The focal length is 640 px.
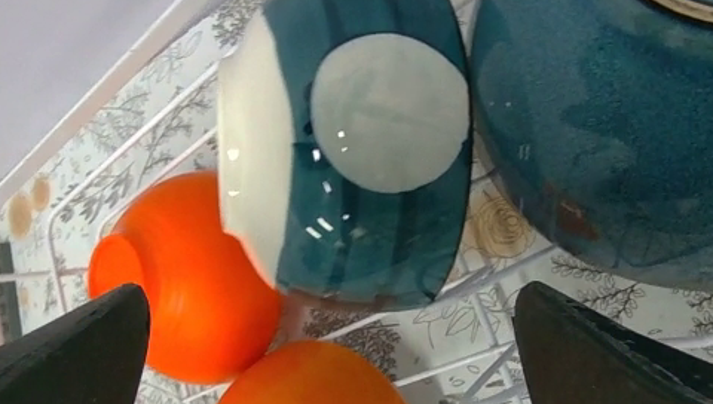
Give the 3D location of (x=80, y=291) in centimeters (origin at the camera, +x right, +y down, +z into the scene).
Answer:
(-20.5, 6.7, 46.7)

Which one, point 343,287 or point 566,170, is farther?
point 343,287

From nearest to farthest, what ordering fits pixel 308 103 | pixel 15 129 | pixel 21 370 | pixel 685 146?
pixel 21 370
pixel 685 146
pixel 308 103
pixel 15 129

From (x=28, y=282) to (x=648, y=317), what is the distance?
0.468 meters

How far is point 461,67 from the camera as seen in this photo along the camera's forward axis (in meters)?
0.171

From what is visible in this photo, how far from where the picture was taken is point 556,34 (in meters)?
0.138

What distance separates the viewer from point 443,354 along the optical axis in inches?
11.29

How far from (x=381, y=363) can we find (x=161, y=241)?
11.8cm

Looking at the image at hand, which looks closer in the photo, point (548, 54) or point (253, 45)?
point (548, 54)

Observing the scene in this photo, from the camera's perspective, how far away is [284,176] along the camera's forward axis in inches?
6.79

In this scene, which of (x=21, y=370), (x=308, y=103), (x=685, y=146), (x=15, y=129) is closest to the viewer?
(x=21, y=370)

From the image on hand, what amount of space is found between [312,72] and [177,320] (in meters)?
0.163

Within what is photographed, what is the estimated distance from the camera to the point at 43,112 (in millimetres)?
452

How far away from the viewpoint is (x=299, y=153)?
0.169 meters

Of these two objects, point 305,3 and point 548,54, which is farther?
point 305,3

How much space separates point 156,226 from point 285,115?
150 mm

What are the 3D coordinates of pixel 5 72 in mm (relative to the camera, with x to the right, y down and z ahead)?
(-220, -81, 393)

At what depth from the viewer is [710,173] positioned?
0.422 ft

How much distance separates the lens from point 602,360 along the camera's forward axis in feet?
0.335

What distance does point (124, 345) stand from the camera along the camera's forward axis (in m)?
0.131

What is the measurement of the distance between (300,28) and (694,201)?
104 mm

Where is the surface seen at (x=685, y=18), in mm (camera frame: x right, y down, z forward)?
(60, -33, 119)

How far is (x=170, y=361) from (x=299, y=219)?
16.0cm
